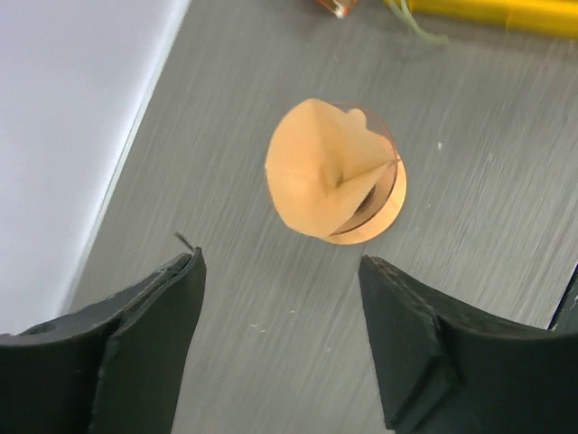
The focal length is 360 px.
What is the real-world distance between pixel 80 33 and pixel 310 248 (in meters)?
0.47

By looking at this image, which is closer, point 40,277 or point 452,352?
point 452,352

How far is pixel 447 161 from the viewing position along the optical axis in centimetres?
45.8

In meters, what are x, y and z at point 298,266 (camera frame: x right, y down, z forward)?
(0.013, 0.069, 0.518)

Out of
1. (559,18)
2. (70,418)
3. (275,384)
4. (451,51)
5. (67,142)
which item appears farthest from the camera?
(67,142)

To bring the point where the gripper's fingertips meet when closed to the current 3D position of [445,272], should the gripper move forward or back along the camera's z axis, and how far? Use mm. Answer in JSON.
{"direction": "forward", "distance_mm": 296}

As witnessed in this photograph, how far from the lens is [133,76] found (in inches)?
25.03

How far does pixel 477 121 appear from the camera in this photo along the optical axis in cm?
44.9

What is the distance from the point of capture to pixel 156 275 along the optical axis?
4.54 inches

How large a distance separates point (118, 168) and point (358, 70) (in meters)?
0.47

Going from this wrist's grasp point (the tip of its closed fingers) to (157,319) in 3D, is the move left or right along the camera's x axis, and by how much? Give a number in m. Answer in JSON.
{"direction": "left", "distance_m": 0.034}

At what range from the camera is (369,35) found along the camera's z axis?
51.3 cm

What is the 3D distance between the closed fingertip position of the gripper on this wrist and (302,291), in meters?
0.37

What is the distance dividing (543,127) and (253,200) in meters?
0.39

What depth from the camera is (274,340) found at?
0.52 m

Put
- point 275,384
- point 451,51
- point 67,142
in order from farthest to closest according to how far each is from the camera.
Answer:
1. point 67,142
2. point 275,384
3. point 451,51

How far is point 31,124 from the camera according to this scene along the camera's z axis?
1.710ft

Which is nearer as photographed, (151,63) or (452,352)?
(452,352)

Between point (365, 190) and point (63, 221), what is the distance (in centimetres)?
57.5

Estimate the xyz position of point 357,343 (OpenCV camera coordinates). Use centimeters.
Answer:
(9.1, 16.7, 47.7)

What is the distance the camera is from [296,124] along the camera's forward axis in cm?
30.9

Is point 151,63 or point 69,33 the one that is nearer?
point 69,33

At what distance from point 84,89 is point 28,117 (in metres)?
0.10

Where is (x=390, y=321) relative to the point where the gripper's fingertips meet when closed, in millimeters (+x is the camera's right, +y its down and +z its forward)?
(34, 13, -40)

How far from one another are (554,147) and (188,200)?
523 mm

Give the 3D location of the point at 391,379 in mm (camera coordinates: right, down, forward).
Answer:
(31, 50, 109)

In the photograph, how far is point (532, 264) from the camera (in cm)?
41.2
